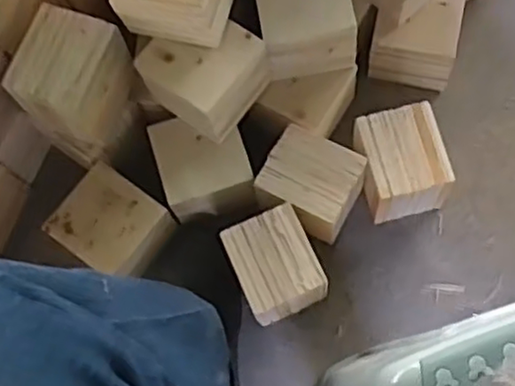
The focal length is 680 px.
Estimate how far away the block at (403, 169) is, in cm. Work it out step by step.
Endpoints: (391, 109), (417, 214)
Actual size ≈ 12.1 cm
Size in the image = sqrt((417 - 391)^2 + (214 - 109)^2) = 108 px
Depth = focal length * actual size / size in the image = 680 * 12.1 / 108 = 76.2 cm
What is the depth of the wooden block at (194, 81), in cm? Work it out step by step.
Endpoints: (150, 40), (245, 114)
Actual size ≈ 12.6 cm
Size in the image = sqrt((245 - 150)^2 + (114 - 40)^2) = 120 px
Depth = focal length * actual size / size in the image = 680 * 12.6 / 120 = 71.4 cm
